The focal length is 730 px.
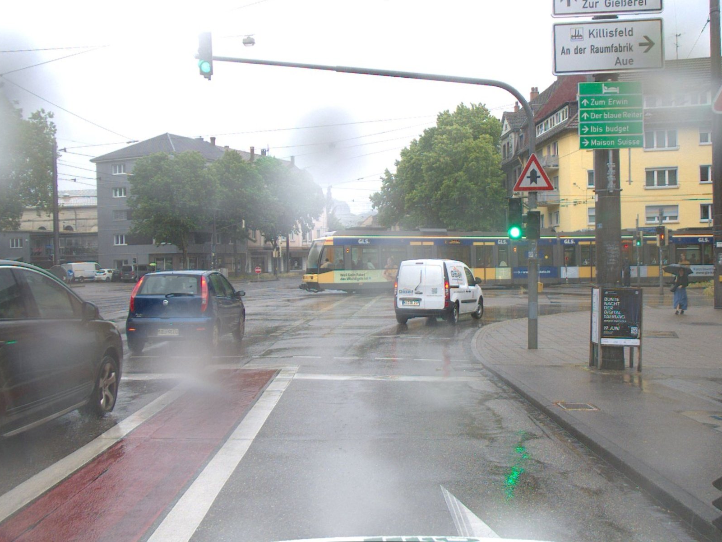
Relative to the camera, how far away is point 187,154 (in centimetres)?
7897

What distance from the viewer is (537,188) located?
14672mm

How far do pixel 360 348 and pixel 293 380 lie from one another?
4322 millimetres

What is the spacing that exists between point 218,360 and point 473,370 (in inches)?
178

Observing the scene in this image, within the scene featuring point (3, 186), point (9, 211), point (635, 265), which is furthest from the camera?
point (9, 211)

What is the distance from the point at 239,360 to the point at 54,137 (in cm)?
7343

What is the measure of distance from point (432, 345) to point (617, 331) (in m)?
8.72

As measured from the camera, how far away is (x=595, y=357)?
39.7 feet

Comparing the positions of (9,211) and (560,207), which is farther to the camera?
(9,211)

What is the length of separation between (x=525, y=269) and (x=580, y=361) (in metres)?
32.6

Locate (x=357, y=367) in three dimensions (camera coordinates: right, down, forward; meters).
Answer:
(-0.05, 1.43, 11.33)

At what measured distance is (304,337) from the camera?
16422 millimetres

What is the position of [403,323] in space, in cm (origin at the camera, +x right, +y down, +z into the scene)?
(121, 141, 2074)

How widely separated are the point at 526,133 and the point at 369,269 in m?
27.9

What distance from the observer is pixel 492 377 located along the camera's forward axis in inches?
423

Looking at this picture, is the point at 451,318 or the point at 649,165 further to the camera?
the point at 451,318

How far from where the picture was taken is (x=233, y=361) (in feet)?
42.2

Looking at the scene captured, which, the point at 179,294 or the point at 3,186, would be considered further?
the point at 3,186

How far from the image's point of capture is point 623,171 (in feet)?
37.8

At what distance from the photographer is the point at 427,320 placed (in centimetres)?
2008

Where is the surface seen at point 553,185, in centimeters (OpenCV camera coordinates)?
(388, -164, 1462)

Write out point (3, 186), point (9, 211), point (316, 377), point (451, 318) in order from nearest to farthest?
point (316, 377), point (451, 318), point (3, 186), point (9, 211)

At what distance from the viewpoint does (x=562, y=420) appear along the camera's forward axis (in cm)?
740
